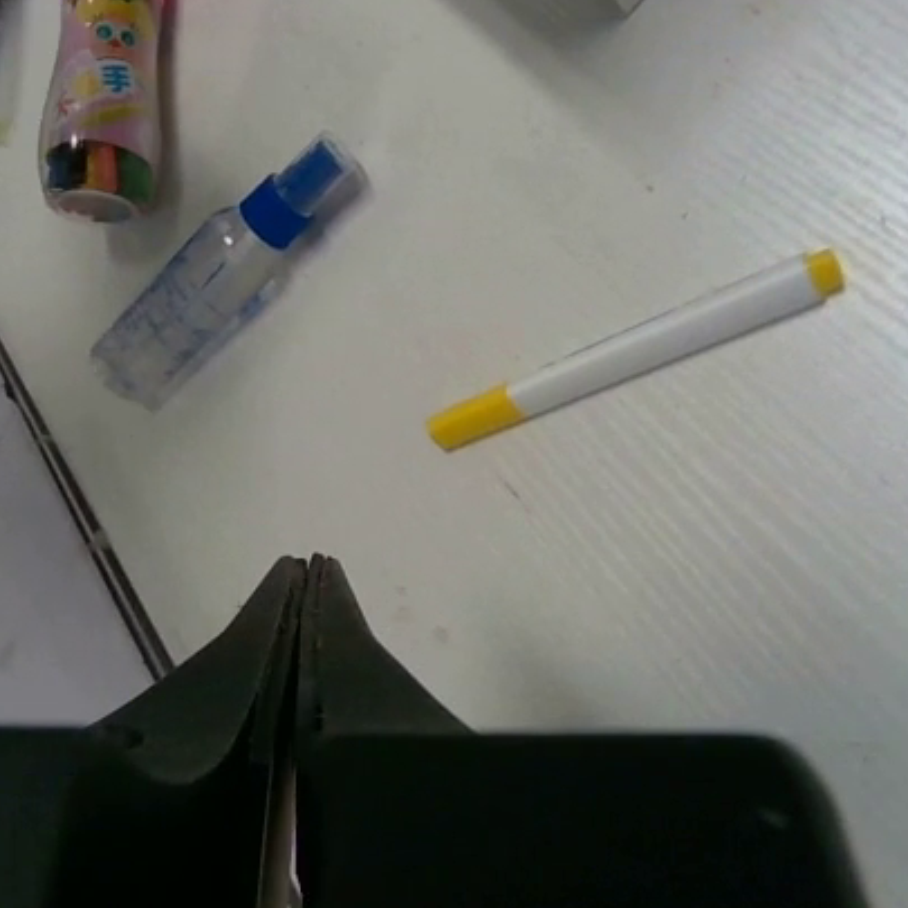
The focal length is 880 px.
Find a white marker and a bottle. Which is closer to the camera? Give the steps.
White marker: at (790, 285), depth ≈ 22.5 cm
Bottle: at (218, 281), depth ≈ 32.3 cm
Comparison: 22.5 < 32.3
Answer: white marker
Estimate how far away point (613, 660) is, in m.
0.25
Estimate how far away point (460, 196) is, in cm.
29.1
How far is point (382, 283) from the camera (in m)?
0.31
